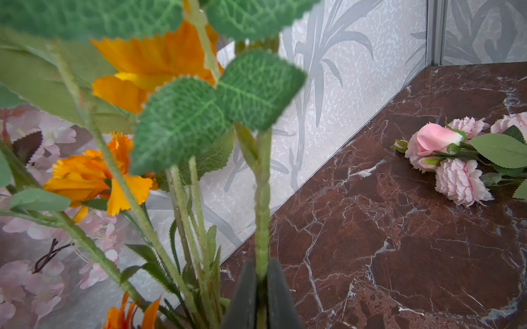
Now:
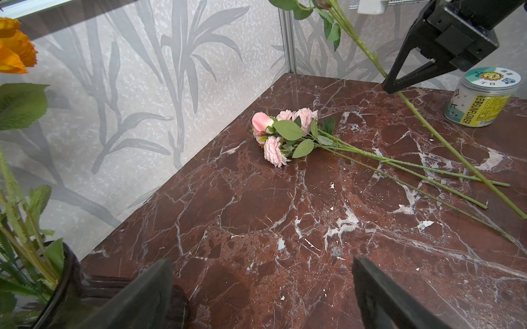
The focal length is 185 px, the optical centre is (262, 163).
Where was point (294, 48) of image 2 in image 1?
[444, 32]
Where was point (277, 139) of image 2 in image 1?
[470, 164]
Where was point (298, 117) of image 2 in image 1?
[512, 128]
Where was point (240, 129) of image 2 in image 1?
[372, 145]
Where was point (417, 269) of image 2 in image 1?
out of view
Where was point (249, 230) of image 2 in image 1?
[434, 307]
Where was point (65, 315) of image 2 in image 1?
out of view
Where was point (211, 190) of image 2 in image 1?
[346, 224]
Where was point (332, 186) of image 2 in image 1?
out of view
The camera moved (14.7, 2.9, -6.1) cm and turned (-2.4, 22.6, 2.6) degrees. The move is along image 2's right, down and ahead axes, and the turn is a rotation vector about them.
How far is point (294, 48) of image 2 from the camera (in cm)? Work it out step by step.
Same point in image 1: (444, 32)
Lens distortion: small, but non-square pixels can throw off triangulation
Estimated depth: about 76.4 cm
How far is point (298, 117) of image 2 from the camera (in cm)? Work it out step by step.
Same point in image 1: (512, 128)
Lens distortion: small
Without the rotation = (512, 128) rotated by (2.4, -22.6, -2.6) degrees = (372, 125)
Shift in x = 372 - 298 = 74 px
Pixels from centre = 372 - 262 = 110 px
Depth = (focal length * move right - pixels from centre * move ahead) / shift = (185 * 14.7 - 110 * (-6.1)) / 74 = (2719.5 - (-671)) / 74 = 3390.5 / 74 = 45.8 cm
